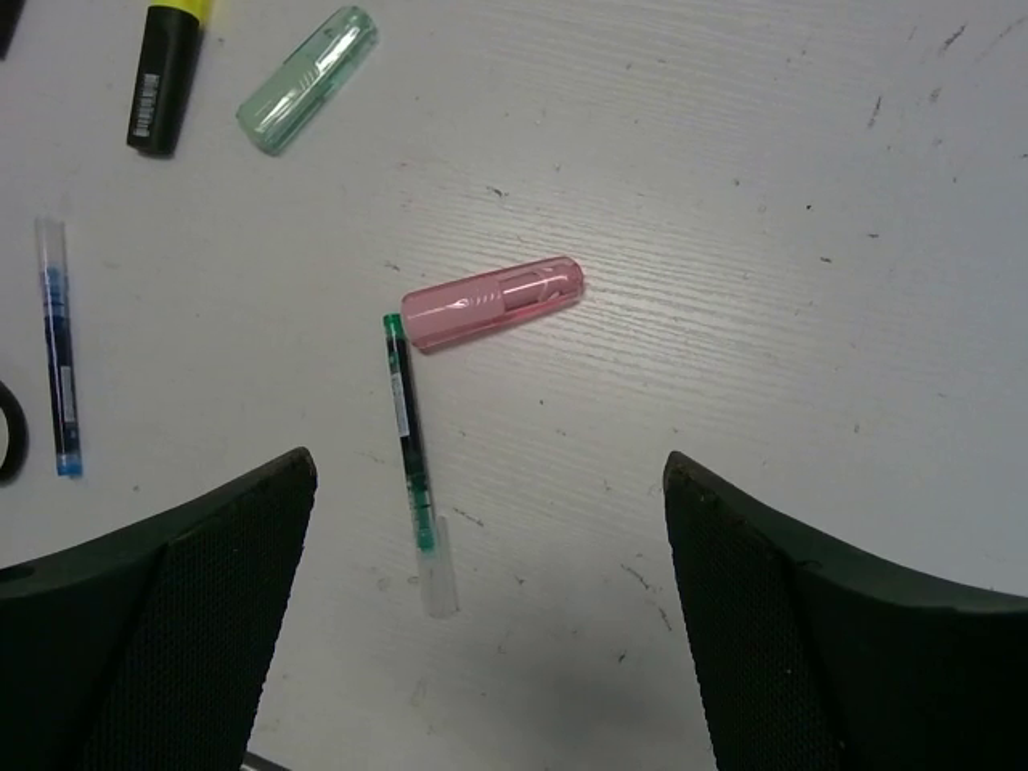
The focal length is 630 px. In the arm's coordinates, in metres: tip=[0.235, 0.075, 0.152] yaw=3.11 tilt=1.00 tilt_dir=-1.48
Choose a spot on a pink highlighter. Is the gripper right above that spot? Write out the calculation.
Pink highlighter: at (444, 314)
Going straight down, the gripper lands at: (557, 463)
Error right in the image ≈ -0.050 m
Error up in the image ≈ 0.067 m
Image right, in the arm's axes = (cos(yaw), sin(yaw)) = (cos(3.11), sin(3.11)) = (-1.000, 0.032)
Image up, in the arm's axes = (-sin(yaw), cos(yaw)) = (-0.032, -1.000)
Move = error right × image right + error up × image up = -0.050 × (-1.000, 0.032) + 0.067 × (-0.032, -1.000) = (0.048, -0.069) m
New position = tip + move = (0.235, 0.075) + (0.048, -0.069) = (0.283, 0.006) m
Length of the move = √(0.048² + (-0.069)²) = 0.084 m
Lined up (within 0.02 m)? 0.084 ≥ 0.02, so no
